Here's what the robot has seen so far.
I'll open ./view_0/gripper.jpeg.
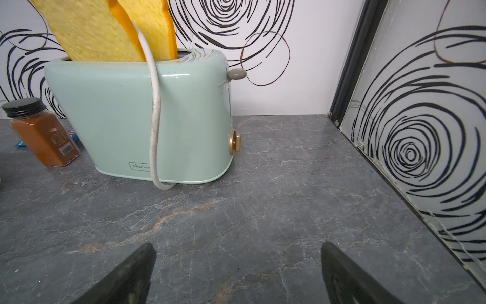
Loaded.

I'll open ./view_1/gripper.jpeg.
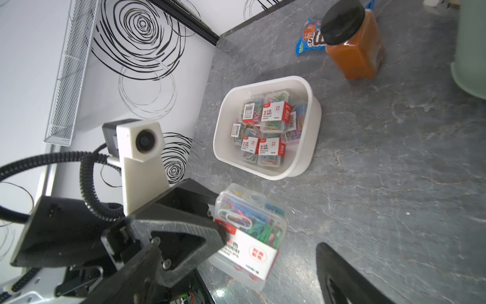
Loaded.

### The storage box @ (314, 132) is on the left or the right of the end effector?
right

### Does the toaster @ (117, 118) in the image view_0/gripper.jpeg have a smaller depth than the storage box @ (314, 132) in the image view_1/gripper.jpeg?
yes

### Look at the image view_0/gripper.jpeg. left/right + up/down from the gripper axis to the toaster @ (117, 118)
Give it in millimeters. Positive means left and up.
+146, +30

